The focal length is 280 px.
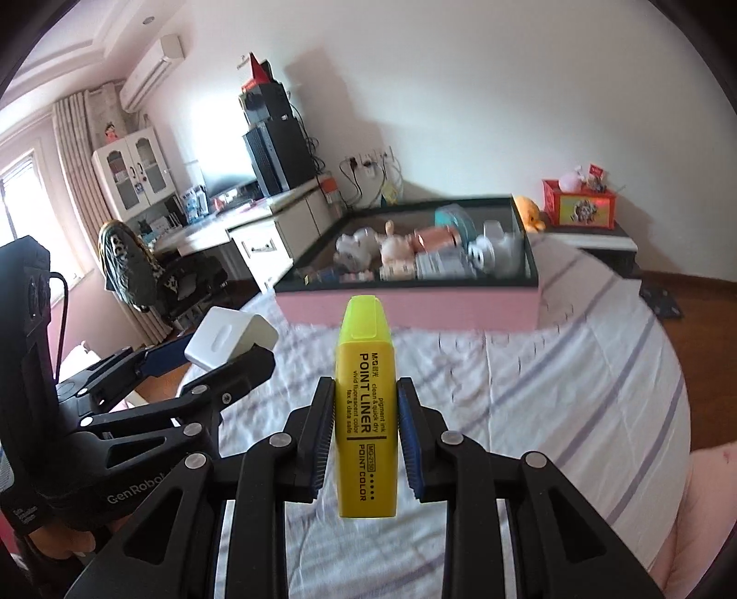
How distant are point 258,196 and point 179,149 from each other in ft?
3.737

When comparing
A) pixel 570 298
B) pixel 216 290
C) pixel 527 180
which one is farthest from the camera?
pixel 216 290

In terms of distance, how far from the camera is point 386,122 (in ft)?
3.784

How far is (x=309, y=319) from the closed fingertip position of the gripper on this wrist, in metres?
0.211

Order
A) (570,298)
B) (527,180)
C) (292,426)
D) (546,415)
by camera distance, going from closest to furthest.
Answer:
(292,426), (546,415), (570,298), (527,180)

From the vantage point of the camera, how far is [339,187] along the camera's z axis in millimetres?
1450

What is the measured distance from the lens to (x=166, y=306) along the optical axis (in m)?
1.516

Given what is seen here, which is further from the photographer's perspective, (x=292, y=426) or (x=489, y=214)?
(x=489, y=214)

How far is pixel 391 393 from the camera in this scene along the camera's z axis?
0.350 feet

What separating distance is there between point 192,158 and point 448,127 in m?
1.842

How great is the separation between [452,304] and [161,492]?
0.786 ft

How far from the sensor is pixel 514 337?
230 millimetres

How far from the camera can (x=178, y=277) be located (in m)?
1.598

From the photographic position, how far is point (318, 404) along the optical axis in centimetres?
9.3

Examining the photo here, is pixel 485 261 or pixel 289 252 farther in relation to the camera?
pixel 289 252

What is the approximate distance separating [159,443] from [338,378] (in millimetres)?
75

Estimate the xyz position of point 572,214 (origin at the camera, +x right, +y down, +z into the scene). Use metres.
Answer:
(0.893, -0.433, 0.913)

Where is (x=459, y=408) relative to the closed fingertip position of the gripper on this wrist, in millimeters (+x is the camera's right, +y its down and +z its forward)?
(71, 33, 65)

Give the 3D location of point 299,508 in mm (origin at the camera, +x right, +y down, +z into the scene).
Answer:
(-44, 133, 160)

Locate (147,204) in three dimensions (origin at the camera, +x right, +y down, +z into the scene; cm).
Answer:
(-175.7, -90.9, 168.5)

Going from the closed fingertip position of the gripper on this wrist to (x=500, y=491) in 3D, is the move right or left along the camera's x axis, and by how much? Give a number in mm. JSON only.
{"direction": "right", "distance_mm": 37}

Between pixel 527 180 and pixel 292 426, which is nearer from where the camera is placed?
pixel 292 426

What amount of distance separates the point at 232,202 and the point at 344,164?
0.829 metres

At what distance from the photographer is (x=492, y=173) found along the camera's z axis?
1.138m

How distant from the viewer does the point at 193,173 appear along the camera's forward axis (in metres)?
1.747

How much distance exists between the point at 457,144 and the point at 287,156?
0.808 m

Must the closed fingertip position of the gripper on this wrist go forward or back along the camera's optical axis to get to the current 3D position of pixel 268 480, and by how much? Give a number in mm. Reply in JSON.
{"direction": "back", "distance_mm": 71}
